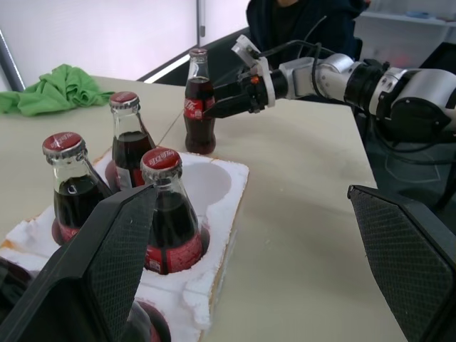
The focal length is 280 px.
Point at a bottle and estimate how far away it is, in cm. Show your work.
Pixel: (200, 139)
Edges: (185, 102), (214, 101)
Size in the image = sqrt((214 - 185)**2 + (102 - 101)**2) = 29 px
Physical size ~ 4.9 cm
Distance from the camera = focal length * physical size / size in the image = 280 * 4.9 / 29 = 47.3 cm
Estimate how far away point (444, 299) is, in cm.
6.0
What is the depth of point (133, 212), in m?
0.08
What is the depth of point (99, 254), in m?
0.06
